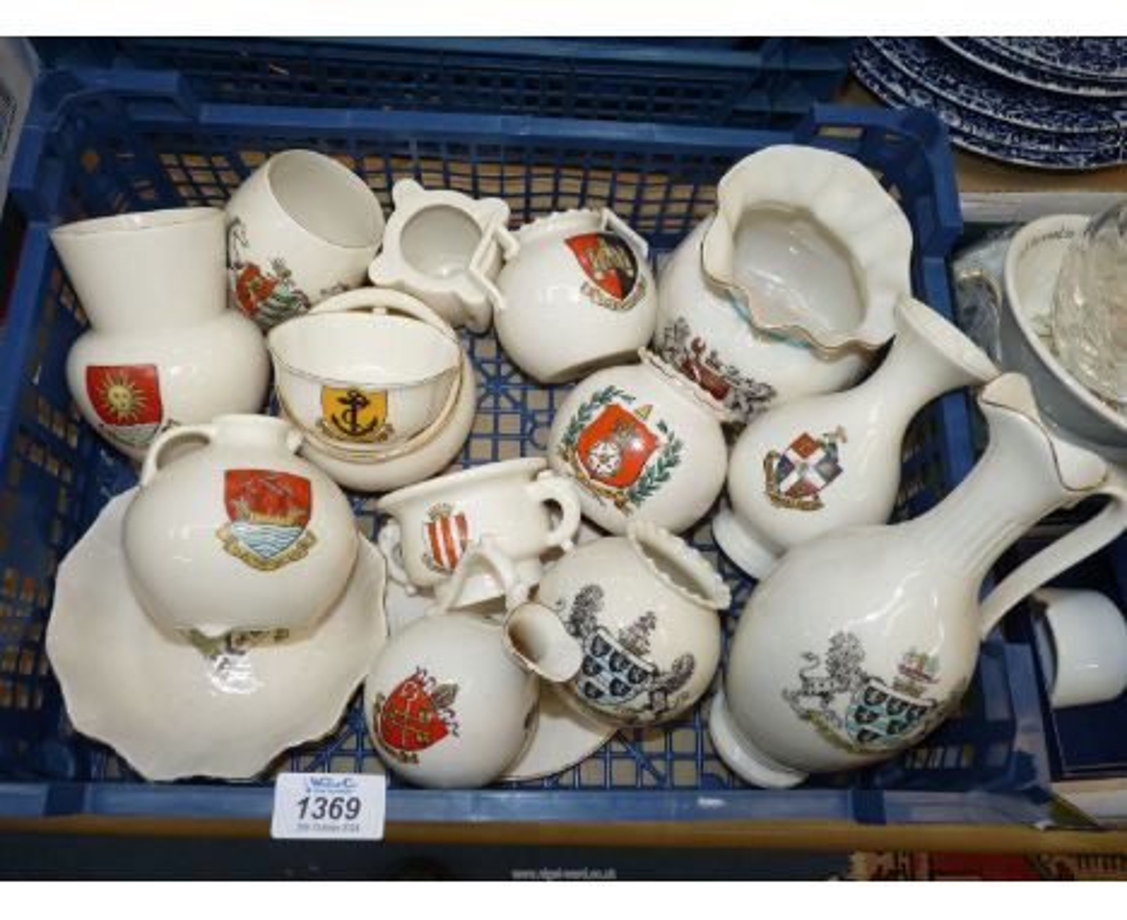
Range to the crested china vase located at column 839, row 446? No need to be exact. Answer: 602 millimeters.
Judging from the image, how far is pixel column 884, row 453 from the crested china urn located at column 641, row 446? No need to be exact. Answer: Close to 95 millimeters.
Depth reading at the blue plastic crate located at column 499, row 75? No need to be exact. Answer: Roughly 700 millimeters.
Work out how far the crested china urn located at column 641, row 446 is from the camera's viewpoint. No need to be exact. Answer: Roughly 621 millimeters.
distance from camera to the white plate located at column 191, row 682? No need to be exact. Answer: Close to 653 millimeters.
From the camera, how far is the small crested bowl located at column 364, row 379? No need to be exact. Answer: Maybe 649 millimeters.
